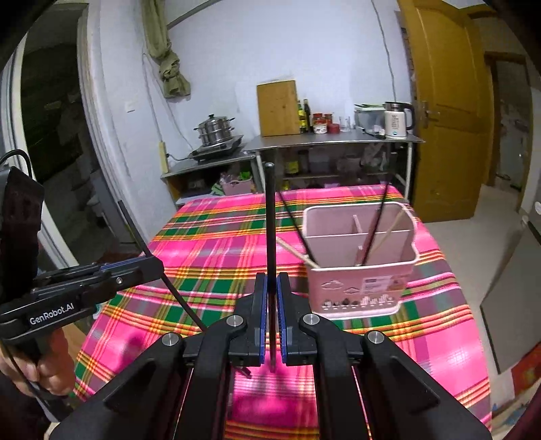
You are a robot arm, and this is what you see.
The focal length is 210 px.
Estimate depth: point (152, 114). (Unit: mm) 1208 millimetres.
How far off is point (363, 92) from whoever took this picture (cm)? Around 126.1 centimetres.
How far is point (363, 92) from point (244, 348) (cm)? Straight line: 179.2 centimetres.
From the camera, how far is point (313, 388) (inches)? Roughly 8.0 inches from the viewpoint.
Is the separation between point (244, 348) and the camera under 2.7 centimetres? No.
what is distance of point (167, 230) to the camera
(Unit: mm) 612 millimetres.
